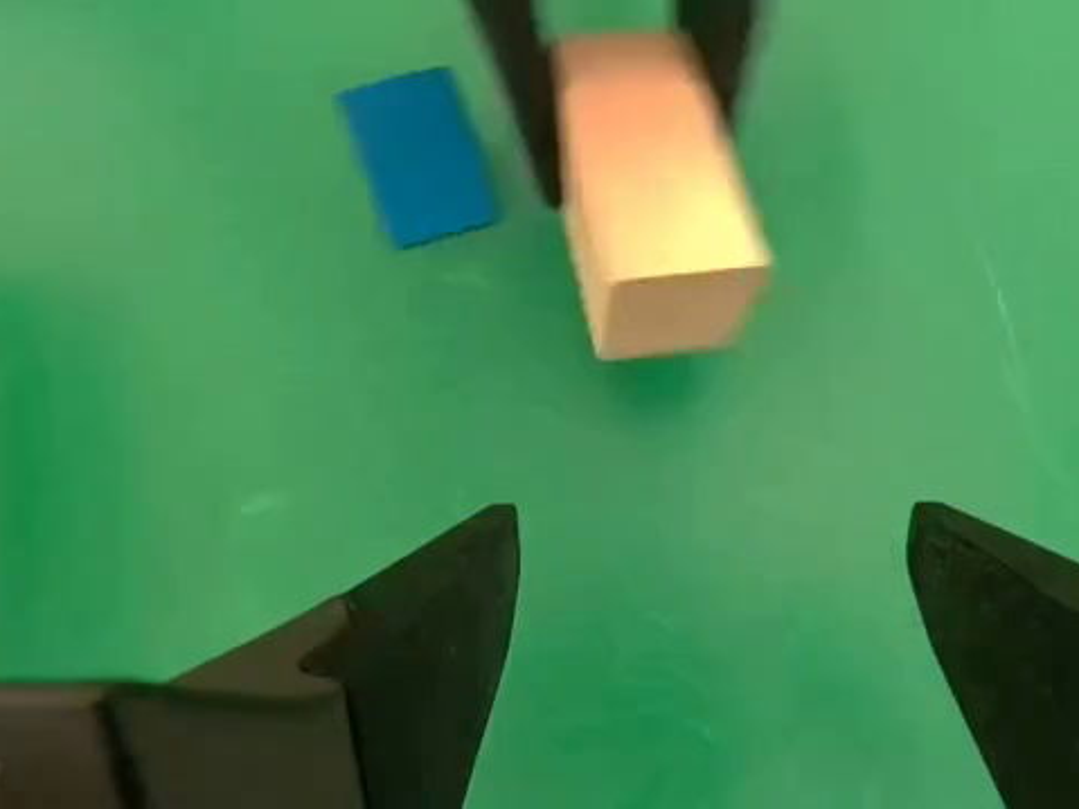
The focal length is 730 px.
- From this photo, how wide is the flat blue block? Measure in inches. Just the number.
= 1.2
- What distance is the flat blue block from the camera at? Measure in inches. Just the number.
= 7.6
